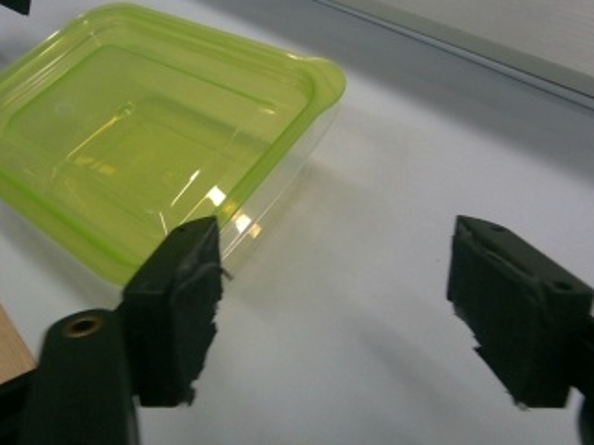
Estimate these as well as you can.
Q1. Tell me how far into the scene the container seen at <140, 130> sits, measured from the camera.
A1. Approx. 20.6 cm

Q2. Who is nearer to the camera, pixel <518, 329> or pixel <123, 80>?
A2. Pixel <518, 329>

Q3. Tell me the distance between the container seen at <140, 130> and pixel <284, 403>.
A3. Approx. 14.8 cm

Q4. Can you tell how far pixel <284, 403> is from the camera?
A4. Approx. 14.3 cm

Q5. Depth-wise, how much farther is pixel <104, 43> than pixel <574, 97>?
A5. Approx. 3.6 cm

